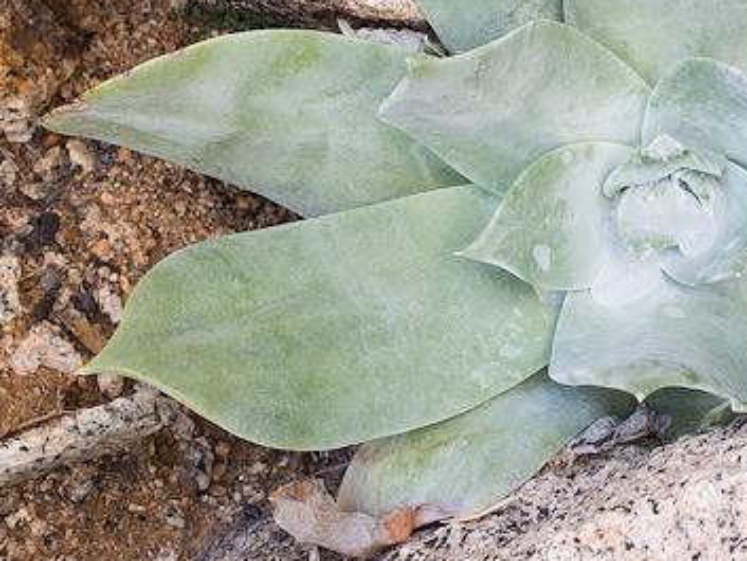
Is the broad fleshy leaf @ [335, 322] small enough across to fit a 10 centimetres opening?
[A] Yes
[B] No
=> [A]
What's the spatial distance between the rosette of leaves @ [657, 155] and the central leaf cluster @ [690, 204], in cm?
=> 1.8 centimetres
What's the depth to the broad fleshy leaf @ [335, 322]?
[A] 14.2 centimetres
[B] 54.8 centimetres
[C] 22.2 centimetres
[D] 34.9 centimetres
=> [B]
